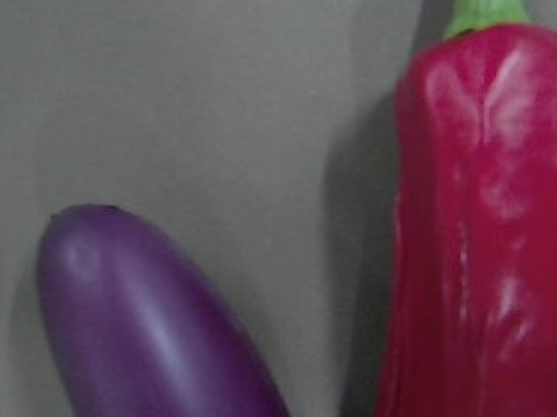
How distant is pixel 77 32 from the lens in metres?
0.178

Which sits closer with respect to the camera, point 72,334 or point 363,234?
point 72,334

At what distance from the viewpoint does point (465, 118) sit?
0.156 metres

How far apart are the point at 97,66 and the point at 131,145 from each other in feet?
0.062

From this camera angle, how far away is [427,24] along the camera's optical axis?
7.04 inches

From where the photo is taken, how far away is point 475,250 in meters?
0.156

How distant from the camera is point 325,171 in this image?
7.14 inches

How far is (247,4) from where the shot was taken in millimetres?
177

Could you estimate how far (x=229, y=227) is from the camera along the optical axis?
0.182m

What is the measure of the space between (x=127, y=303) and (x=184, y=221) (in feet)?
0.103

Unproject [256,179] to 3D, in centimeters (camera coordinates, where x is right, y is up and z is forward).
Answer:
(-0.5, 0.6, 18.1)

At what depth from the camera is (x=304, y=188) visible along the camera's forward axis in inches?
7.14

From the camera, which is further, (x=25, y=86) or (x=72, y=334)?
(x=25, y=86)

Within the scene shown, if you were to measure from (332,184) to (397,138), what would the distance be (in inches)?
0.66

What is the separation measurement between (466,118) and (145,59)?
0.069 meters

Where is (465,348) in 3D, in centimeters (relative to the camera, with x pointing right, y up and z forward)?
(3.4, -2.6, 15.7)

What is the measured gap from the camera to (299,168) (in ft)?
0.594

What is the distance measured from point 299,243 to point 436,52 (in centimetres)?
5.0

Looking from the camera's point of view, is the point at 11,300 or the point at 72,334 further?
the point at 11,300

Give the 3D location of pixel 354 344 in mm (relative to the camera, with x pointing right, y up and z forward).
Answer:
(17, -30, 186)

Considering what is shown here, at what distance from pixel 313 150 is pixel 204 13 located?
3.8 cm
